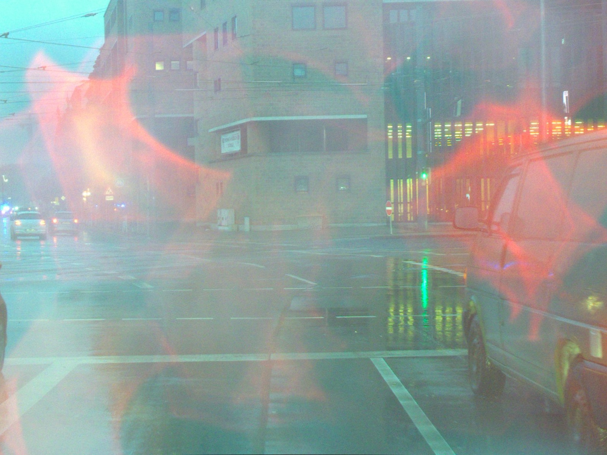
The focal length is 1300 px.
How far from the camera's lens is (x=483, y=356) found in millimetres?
6181

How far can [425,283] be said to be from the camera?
6.30 m

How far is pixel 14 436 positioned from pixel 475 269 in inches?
143

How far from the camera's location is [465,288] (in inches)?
248

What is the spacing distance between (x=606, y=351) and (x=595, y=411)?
0.28 m

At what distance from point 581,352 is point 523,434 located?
19.6 inches

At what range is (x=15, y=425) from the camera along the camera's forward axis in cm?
869

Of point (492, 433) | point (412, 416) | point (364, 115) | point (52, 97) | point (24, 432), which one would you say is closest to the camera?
point (492, 433)

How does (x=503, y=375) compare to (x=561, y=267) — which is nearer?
(x=503, y=375)

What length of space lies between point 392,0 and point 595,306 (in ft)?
230

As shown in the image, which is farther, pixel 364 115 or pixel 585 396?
pixel 364 115

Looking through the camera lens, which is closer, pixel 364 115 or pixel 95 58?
pixel 95 58

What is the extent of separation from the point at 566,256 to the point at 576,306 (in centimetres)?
30

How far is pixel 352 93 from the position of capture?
75130 millimetres

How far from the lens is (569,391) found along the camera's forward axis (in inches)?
279

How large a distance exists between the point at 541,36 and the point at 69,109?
3406 cm

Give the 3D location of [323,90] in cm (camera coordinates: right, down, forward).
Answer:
(113, -787, 7513)

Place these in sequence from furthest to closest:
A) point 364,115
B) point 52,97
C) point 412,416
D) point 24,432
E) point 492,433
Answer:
1. point 364,115
2. point 52,97
3. point 412,416
4. point 24,432
5. point 492,433

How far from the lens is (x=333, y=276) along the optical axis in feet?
247

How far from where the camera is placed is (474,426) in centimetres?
625

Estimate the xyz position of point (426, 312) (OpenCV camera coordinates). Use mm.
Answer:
(601, 412, 6350)

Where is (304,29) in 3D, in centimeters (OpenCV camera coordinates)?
(5, -1142, 7519)

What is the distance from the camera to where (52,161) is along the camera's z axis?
19363 millimetres
